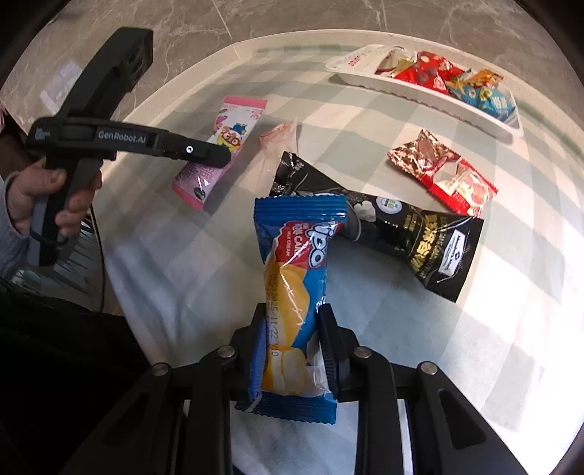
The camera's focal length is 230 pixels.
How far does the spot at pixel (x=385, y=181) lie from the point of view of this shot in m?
0.164
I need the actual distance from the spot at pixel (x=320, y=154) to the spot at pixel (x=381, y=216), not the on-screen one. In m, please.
0.109
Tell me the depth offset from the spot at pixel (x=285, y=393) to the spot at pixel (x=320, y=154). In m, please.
0.100
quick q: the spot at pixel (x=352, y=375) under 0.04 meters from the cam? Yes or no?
no
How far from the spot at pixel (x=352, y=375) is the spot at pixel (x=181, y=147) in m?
0.176
